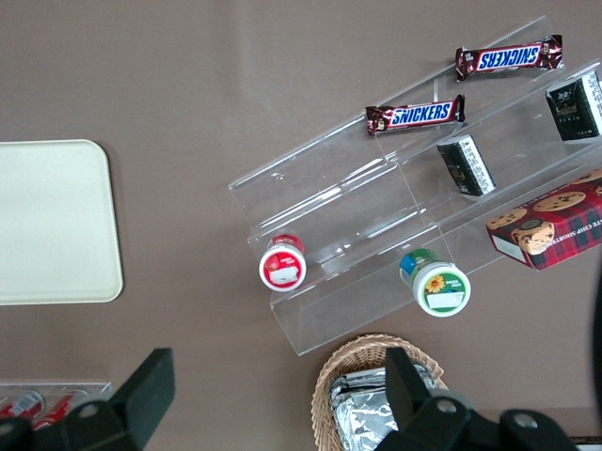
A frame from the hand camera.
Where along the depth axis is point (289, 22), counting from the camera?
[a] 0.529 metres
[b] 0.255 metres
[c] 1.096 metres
[a] 0.529 metres
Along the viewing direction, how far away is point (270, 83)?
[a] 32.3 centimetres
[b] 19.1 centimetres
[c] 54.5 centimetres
[c] 54.5 centimetres
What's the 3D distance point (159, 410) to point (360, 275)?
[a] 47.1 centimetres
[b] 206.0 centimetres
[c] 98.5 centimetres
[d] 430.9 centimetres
[a] 47.1 centimetres
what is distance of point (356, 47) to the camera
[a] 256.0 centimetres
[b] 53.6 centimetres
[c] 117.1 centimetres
[b] 53.6 centimetres
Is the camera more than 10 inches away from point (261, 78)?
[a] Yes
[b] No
[a] Yes
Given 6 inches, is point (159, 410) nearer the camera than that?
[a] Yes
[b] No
[a] Yes
